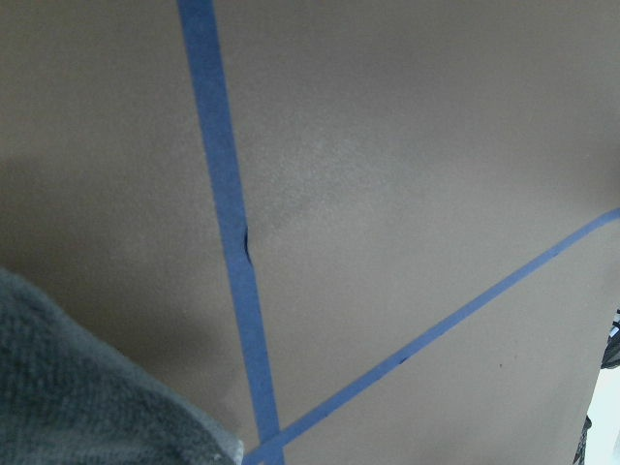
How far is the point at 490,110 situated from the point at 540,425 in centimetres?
34.2

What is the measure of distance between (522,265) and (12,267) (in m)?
0.278

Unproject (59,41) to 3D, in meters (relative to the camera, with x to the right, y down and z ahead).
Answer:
(-0.059, -0.046, 0.105)

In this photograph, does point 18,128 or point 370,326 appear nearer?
point 18,128

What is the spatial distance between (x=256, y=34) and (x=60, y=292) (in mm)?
93

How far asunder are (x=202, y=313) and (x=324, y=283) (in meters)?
0.053

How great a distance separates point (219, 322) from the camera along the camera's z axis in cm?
15.9

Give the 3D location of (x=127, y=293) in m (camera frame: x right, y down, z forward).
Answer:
(-0.055, 0.018, 0.135)

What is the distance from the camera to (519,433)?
1.289 ft

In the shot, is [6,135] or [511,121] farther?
[511,121]

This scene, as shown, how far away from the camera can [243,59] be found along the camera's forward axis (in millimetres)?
134

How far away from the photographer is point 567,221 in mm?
313

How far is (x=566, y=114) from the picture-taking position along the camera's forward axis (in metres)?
0.263

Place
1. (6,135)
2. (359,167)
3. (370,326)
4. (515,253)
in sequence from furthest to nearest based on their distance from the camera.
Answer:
(515,253), (370,326), (359,167), (6,135)

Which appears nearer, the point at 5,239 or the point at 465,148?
the point at 5,239

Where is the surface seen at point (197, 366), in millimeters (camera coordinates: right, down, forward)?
(-40, 47, 160)

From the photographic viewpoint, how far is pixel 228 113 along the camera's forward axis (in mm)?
137

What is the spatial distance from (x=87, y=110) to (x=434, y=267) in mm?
175

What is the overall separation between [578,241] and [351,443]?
0.756 feet

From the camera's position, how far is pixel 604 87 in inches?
11.08

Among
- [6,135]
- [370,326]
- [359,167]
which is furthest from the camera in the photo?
[370,326]

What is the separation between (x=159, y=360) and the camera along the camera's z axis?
149 mm

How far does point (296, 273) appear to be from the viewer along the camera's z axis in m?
0.175
